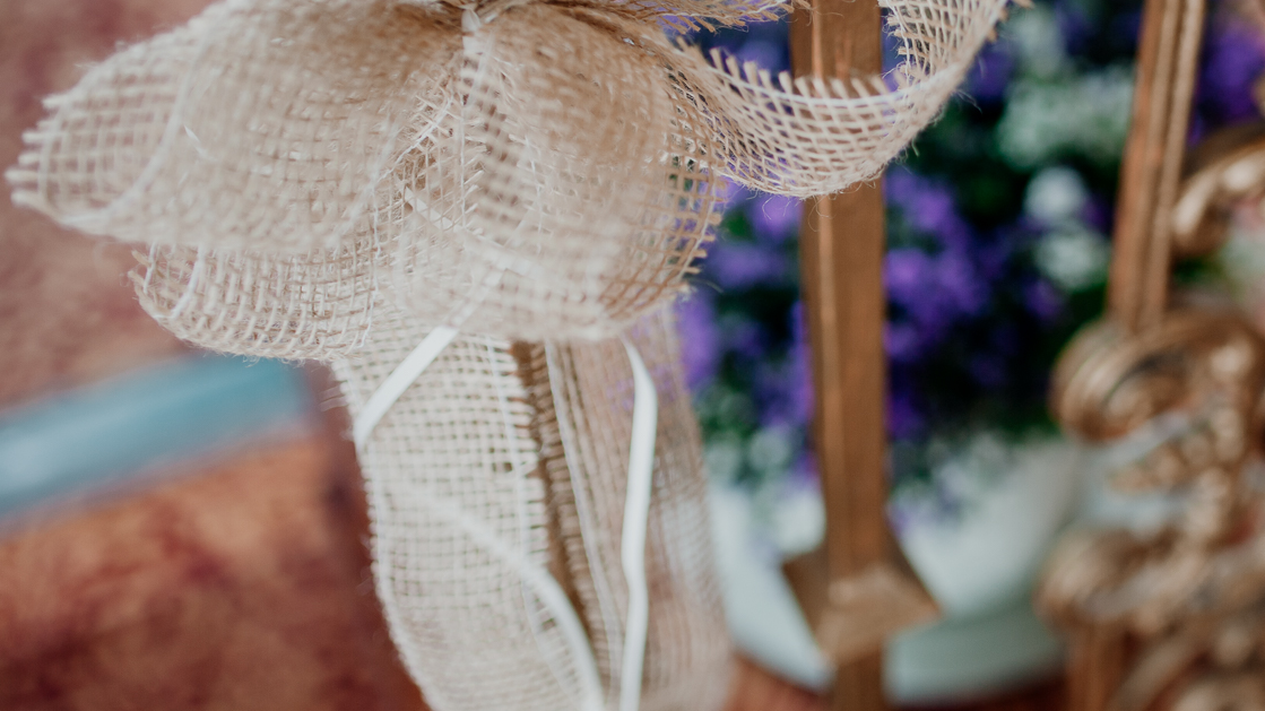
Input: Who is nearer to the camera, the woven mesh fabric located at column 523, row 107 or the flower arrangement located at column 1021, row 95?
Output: the woven mesh fabric
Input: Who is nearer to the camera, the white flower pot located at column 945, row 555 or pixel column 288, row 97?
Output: pixel column 288, row 97
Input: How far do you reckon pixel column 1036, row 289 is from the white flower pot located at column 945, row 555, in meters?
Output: 0.203 meters
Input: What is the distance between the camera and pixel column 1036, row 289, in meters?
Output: 1.093 meters
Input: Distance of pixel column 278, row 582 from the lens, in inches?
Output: 55.9 inches
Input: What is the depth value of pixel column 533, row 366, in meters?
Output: 0.706 meters
